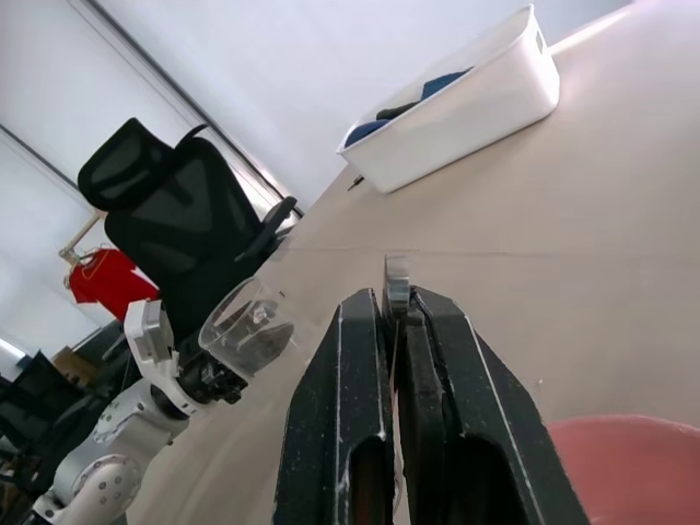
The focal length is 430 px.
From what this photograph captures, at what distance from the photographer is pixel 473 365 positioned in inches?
2.57

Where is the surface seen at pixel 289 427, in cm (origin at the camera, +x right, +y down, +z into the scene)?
(-0.8, 2.3, 6.1)

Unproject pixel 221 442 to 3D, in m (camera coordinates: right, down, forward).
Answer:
(-0.111, 0.162, 0.387)

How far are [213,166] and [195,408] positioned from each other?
0.895 m

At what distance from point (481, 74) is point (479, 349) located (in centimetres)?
41.0

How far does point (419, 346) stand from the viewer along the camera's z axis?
0.071 meters

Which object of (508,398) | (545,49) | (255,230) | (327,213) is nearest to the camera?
(508,398)

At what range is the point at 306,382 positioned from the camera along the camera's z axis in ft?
0.221

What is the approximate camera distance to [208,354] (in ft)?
1.054

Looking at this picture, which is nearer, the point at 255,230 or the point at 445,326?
the point at 445,326

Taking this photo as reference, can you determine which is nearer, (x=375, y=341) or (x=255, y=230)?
(x=375, y=341)

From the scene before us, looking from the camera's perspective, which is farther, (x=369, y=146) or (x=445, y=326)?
(x=369, y=146)

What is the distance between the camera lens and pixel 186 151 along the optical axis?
111.8cm

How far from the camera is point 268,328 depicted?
308 millimetres

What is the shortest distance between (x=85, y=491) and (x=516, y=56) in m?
0.501

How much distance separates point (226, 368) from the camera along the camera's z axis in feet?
1.051

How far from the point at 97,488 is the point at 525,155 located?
44.2 cm

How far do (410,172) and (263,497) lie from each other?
38.2 cm

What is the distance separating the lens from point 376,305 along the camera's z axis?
8.6 cm

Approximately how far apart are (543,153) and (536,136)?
0.042m

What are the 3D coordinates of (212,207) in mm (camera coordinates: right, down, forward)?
(-354, -149, 1158)

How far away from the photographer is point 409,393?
0.066 meters

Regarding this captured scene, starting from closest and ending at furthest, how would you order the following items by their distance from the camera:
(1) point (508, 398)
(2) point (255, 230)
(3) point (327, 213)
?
(1) point (508, 398)
(3) point (327, 213)
(2) point (255, 230)
